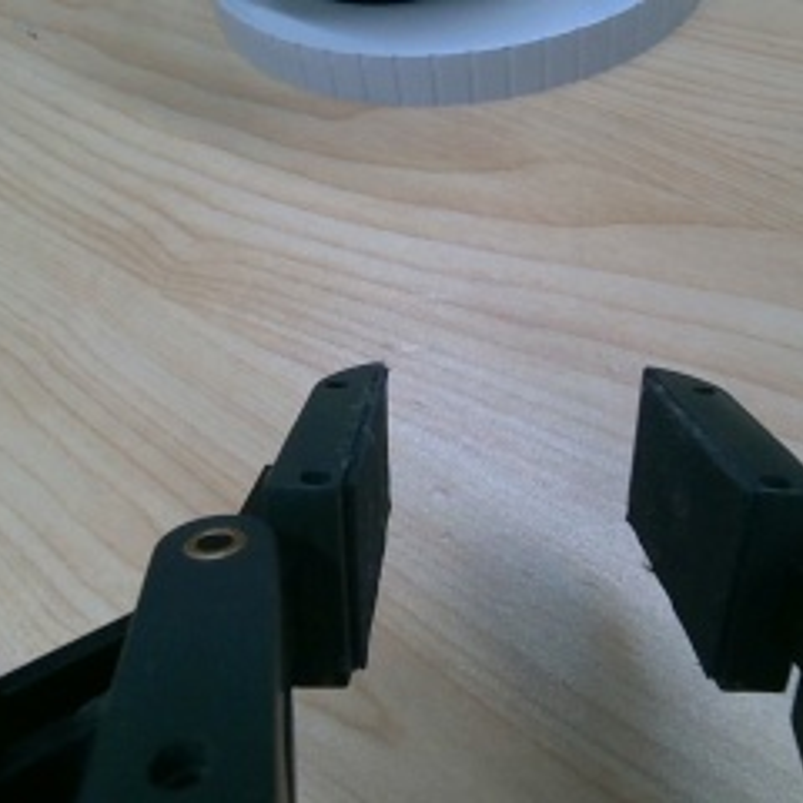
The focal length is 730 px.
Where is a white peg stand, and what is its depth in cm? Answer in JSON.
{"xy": [416, 51], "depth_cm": 19.5}
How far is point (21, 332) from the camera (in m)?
0.170
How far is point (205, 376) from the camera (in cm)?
15.8
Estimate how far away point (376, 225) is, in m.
0.179
